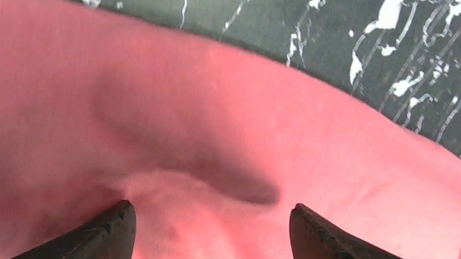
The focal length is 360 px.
[request] Please estimate how far the cloth @ (57, 108) lies ahead of the gripper tips along its pointing axis. No need to be exact.
[reply] approx. 12 millimetres
[request] Say whether the cloth @ (57, 108) is left of the gripper. True or false?
[reply] true
